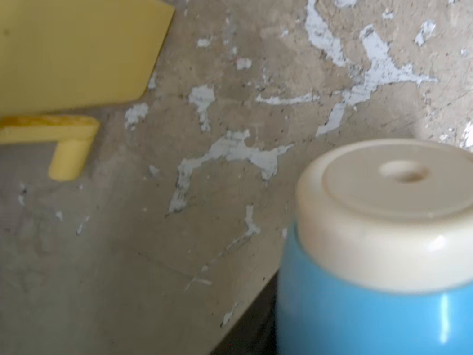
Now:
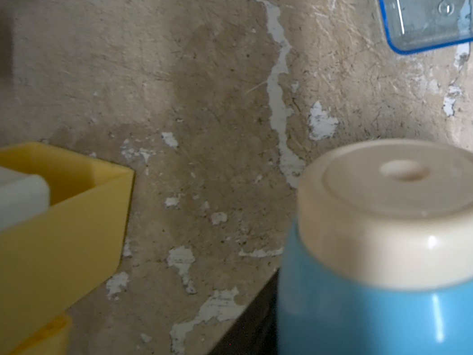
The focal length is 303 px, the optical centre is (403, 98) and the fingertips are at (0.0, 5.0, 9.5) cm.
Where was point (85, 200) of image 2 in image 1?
[141, 4]
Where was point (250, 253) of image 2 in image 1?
[266, 99]
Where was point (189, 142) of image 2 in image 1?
out of view
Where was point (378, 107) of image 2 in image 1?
out of view
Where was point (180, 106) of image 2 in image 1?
out of view
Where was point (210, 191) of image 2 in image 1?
[239, 38]
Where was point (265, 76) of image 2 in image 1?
out of view
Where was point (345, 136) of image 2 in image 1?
[365, 7]
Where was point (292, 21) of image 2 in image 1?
out of view
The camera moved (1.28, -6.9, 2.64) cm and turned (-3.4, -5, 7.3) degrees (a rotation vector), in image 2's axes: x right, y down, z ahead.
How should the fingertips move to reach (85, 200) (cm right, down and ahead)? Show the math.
Same point in image 1: (141, 4)
Lens distortion: small
Corrected for the turn = (141, 4) rotated by (3.4, 5, -7.3) degrees = (170, 22)
Parallax in y = 22 - 200 = -178 px
Pixels from centre = 22 - 98 = -76 px
Depth = (focal length * move down - pixels from centre * move ahead) / parallax = (303 * (-6.9) - (-76) * 2.64) / (-178) = (-2090.7 - (-200.64)) / (-178) = -1890.06 / (-178) = 10.6 cm
Right of the camera: about -11.2 cm
Down from the camera: about 3.4 cm
From the fingertips = (right, down, depth) - fingertips = (-11.2, 3.4, 10.6) - (0.0, 5.0, 9.5) = (-11.2, -1.6, 1.1) cm
Is that point where the fingertips would close? no
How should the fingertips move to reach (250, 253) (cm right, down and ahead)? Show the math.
Same point in image 1: (266, 99)
Lens distortion: small
Corrected for the turn = (266, 99) rotated by (3.4, 5, -7.3) degrees = (297, 96)
Parallax in y = 96 - 253 = -157 px
Pixels from centre = 96 - 98 = -2 px
Depth = (focal length * move down - pixels from centre * move ahead) / parallax = (303 * (-6.9) - (-2) * 2.64) / (-157) = (-2090.7 - (-5.28)) / (-157) = -2085.42 / (-157) = 13.3 cm
Right of the camera: about -6.8 cm
Down from the camera: about 6.3 cm
From the fingertips = (right, down, depth) - fingertips = (-6.8, 6.3, 13.3) - (0.0, 5.0, 9.5) = (-6.8, 1.3, 3.8) cm
Is that point where the fingertips would close? no
